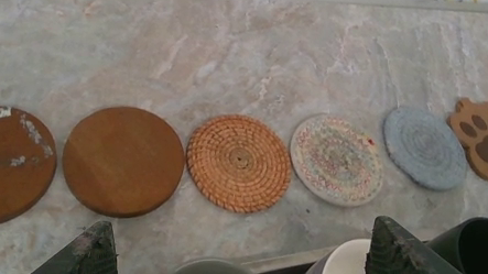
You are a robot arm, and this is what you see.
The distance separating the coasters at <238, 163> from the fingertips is 13 inches.
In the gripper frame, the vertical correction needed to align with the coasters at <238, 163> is 7 inches down.
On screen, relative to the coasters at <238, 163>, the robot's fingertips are lower.
